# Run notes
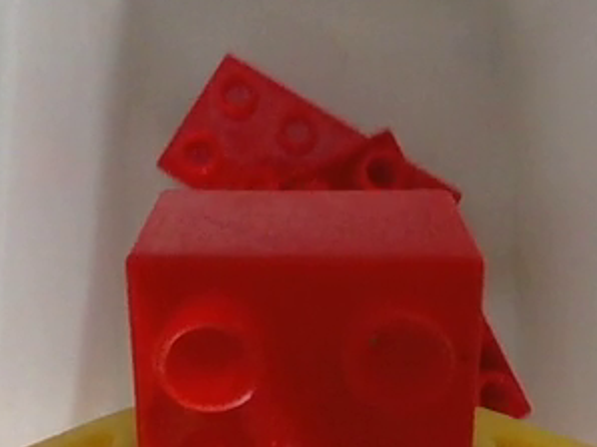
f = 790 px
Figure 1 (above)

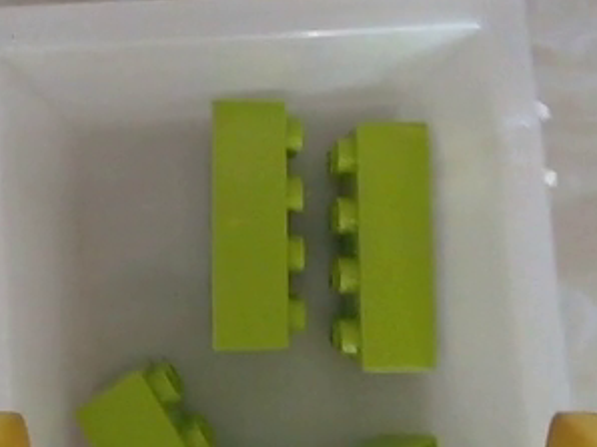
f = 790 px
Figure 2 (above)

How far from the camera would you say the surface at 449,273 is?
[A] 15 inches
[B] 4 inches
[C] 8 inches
C
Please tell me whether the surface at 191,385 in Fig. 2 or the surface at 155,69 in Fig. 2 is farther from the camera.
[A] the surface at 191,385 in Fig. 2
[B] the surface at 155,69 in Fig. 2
A
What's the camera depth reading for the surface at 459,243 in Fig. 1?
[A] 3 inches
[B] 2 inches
A
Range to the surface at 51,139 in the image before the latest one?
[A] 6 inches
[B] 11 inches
A
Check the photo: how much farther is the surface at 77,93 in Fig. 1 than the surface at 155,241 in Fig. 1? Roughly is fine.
4 inches
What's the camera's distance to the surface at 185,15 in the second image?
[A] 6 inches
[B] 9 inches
A
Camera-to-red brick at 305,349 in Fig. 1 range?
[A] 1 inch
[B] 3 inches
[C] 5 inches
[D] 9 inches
B
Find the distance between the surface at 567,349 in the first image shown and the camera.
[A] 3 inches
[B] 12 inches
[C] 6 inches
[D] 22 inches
C
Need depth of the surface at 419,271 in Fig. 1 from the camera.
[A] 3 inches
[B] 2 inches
A
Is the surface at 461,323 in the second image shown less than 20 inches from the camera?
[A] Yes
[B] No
A
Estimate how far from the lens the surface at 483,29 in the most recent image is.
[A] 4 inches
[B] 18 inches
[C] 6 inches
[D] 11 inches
C
